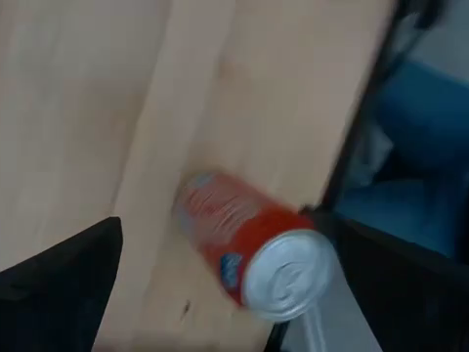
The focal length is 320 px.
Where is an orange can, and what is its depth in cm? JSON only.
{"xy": [259, 243], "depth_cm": 16.8}
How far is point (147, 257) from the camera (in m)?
0.28
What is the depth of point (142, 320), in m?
0.29
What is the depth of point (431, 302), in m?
0.07
